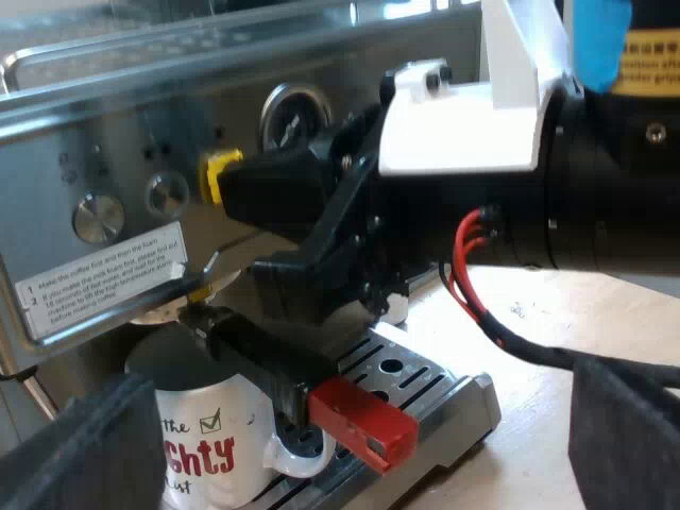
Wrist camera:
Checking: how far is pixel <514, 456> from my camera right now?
19.7 in.
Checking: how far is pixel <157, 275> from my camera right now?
11.1 in.
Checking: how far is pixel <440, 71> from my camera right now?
9.4 in.
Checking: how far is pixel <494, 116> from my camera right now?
8.7 in.
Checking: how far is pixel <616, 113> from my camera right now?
7.7 in.
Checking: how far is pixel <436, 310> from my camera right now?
27.1 in.
